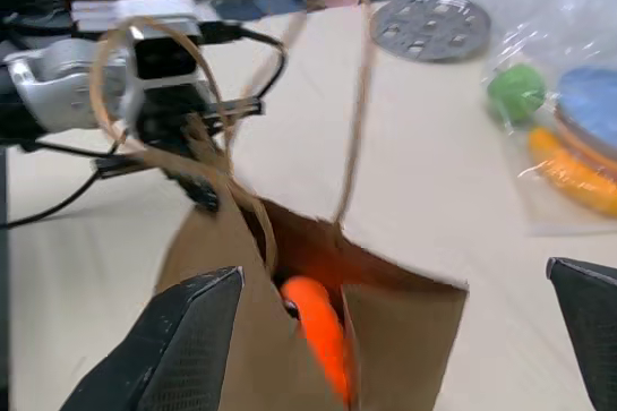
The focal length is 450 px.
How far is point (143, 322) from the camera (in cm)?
7.1
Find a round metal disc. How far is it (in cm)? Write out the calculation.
Position in the image: (427, 28)
Opposite edges: (373, 28), (489, 28)
Size in pixels = 489 - 373 = 116 px
True size ≈ 19.8 cm
Depth = focal length × true size / size in pixels = 450 × 19.8 / 116 = 76.8 cm
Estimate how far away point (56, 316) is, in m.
0.359
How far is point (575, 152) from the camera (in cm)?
51.1
